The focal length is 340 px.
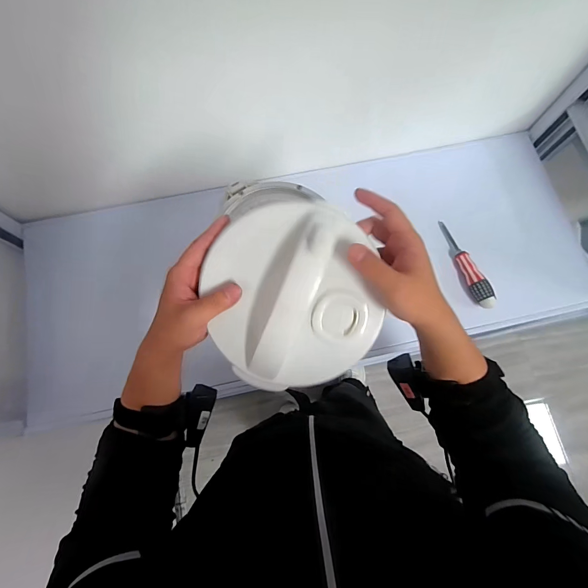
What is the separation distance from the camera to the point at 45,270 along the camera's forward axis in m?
0.712

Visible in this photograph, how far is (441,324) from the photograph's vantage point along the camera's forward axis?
13.97 inches

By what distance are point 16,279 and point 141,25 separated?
1.775 feet

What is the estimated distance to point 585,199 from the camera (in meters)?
1.259

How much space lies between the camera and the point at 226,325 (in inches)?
15.07

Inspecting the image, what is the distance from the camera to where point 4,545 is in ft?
1.401

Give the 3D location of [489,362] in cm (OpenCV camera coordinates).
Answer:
(21.6, 7.6, 37.8)

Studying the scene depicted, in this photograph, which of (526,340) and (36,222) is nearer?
(36,222)

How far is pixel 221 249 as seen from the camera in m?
0.370

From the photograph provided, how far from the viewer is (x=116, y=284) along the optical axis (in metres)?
0.801

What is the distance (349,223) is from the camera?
369 millimetres

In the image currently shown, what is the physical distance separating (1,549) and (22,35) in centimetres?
75.5

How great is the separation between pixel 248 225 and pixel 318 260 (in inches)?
3.47

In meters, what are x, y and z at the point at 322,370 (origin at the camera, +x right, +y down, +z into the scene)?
(0.033, 0.088, 0.391)

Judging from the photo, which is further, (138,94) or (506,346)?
(506,346)

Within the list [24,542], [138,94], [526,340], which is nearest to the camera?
[24,542]

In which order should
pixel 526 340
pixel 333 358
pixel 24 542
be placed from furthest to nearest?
pixel 526 340
pixel 24 542
pixel 333 358

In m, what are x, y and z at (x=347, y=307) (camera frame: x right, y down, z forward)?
(0.058, 0.015, 0.369)

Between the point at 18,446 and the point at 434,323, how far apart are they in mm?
691

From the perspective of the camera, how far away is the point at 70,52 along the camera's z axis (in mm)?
609

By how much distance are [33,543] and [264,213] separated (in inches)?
21.20

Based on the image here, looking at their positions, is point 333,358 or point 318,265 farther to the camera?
point 333,358

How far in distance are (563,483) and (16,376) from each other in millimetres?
876
